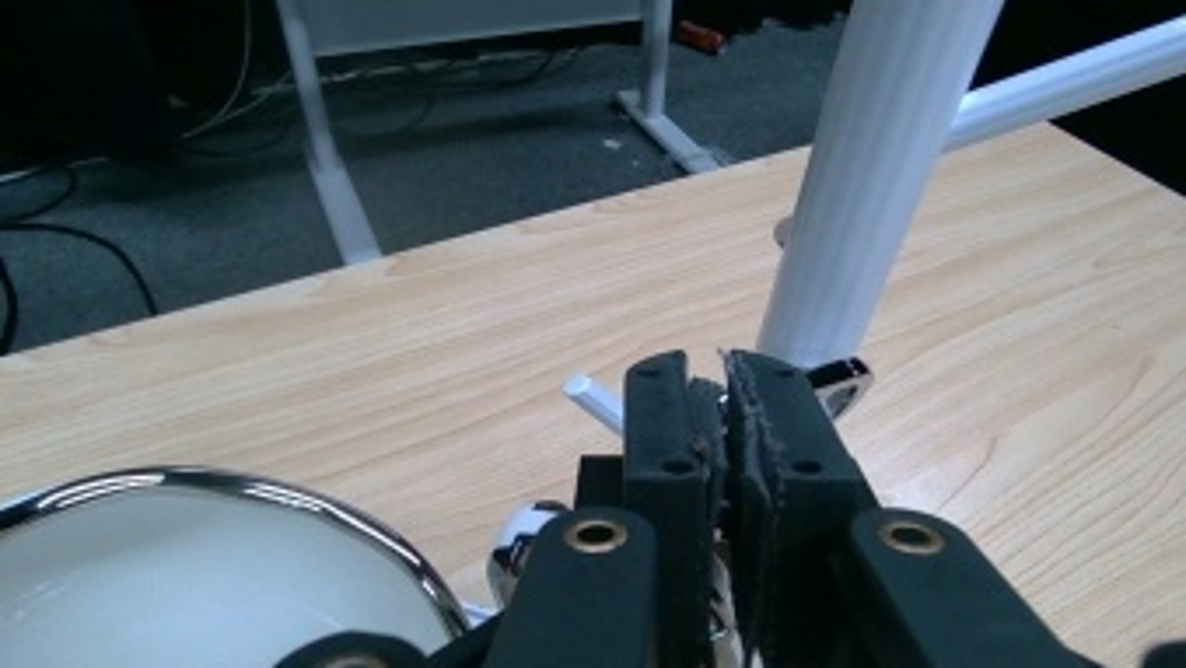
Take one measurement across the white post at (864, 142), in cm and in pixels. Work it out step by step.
Physical span ≈ 1.8 cm
Endpoints: (820, 125), (931, 169)
Span in pixels = √((931 − 820)² + (169 − 125)²) = 119 px
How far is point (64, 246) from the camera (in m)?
1.374
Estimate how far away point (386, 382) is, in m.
0.327
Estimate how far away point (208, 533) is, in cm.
17.7
